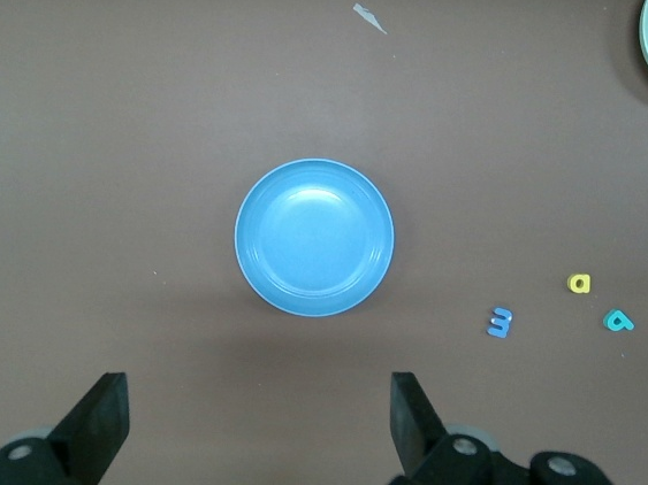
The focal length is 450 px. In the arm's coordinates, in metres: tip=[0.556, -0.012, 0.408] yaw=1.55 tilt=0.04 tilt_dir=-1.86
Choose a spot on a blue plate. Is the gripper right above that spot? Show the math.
Blue plate: pixel (315, 238)
Spot straight below the gripper: (294, 238)
Offset right in the picture ≈ 0.027 m
Offset up in the picture ≈ -0.001 m
Picture right, in the arm's axes = (cos(yaw), sin(yaw)) = (cos(1.55), sin(1.55)) = (0.021, 1.000)
Picture up, in the arm's axes = (-sin(yaw), cos(yaw)) = (-1.000, 0.021)
Move = offset right * picture right + offset up * picture up = 0.027 * (0.021, 1.000) + (-0.001) * (-1.000, 0.021) = (0.002, 0.027) m
Goal = tip + move = (0.556, -0.012) + (0.002, 0.027) = (0.558, 0.015) m
Distance to move = sqrt(0.002^2 + 0.027^2) = 0.027 m
Lined up (within 0.02 m)? 0.027 >= 0.02, so no
